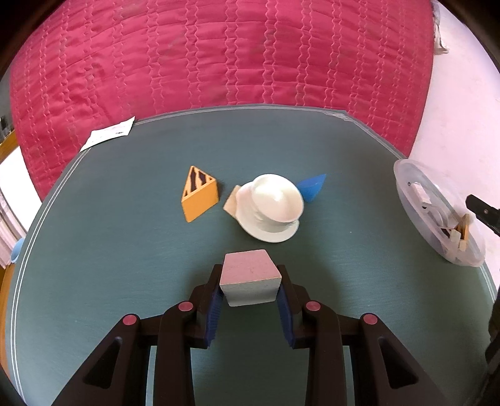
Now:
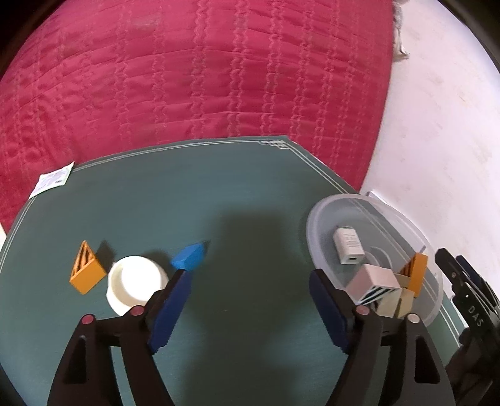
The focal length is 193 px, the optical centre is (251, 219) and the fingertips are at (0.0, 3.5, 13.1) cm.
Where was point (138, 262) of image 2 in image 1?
[277, 180]
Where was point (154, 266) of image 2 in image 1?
[293, 185]
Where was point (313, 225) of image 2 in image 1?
[398, 175]
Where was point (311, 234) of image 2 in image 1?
[399, 180]
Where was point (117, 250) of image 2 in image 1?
[224, 181]
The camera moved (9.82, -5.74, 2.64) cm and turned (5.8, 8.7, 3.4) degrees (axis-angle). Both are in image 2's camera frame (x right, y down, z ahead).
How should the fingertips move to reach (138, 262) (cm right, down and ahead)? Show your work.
In image 1: (277, 180)
Lens distortion: too large to triangulate
Estimated depth ≈ 14.9 cm
Right of the camera ≈ -10.2 cm
Down from the camera ≈ 3.9 cm
Offset = (right, down, depth) − fingertips = (-10.2, 3.9, 14.9) − (0.0, 3.5, 13.1) = (-10.2, 0.4, 1.8) cm
If I closed now, would that point be between the fingertips? no
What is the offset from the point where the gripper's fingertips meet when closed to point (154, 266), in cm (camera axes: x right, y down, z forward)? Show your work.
In image 1: (293, 185)
Lens distortion: too large to triangulate
Estimated depth ≈ 15.4 cm
Right of the camera ≈ -8.7 cm
Down from the camera ≈ 4.3 cm
Offset = (right, down, depth) − fingertips = (-8.7, 4.3, 15.4) − (0.0, 3.5, 13.1) = (-8.7, 0.8, 2.3) cm
If I closed now, would that point be between the fingertips? no
